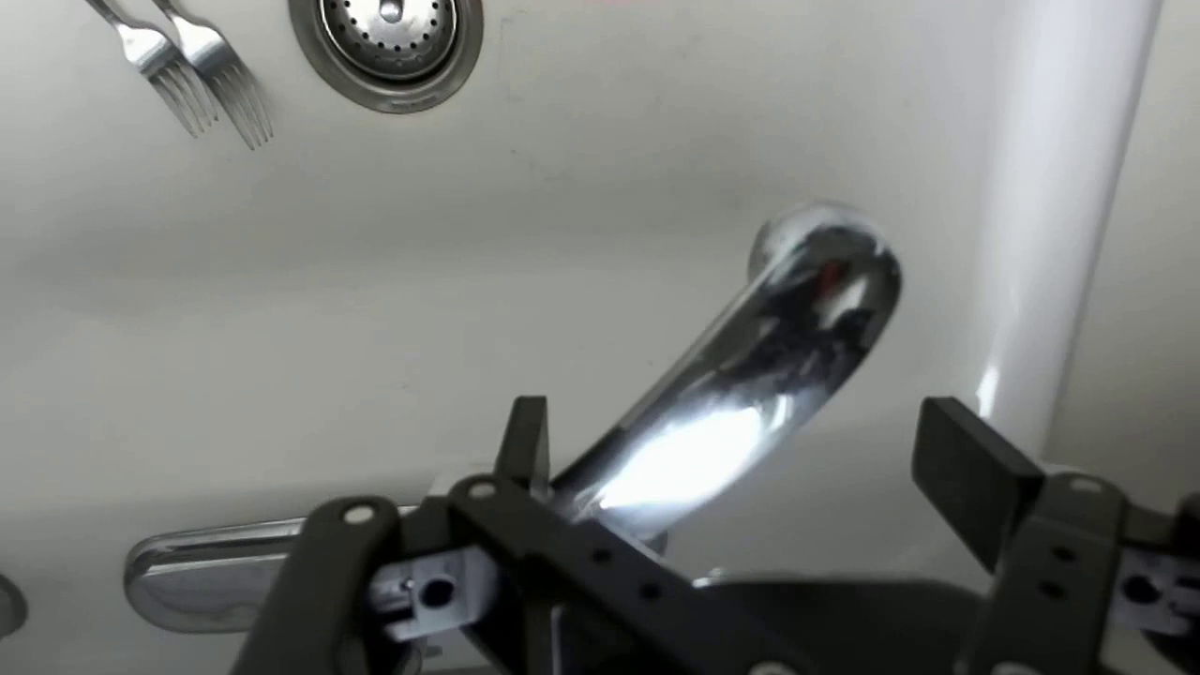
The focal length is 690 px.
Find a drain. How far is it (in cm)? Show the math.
Position in the image: (389, 48)
Edge pixels: (306, 56), (477, 56)
Size in the image = 477 − 306 = 171 px
Physical size ≈ 10.5 cm
Distance = focal length × physical size / size in the image = 690 × 10.5 / 171 = 42.4 cm
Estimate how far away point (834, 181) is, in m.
0.467
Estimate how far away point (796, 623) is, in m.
0.088
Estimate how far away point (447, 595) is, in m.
0.116
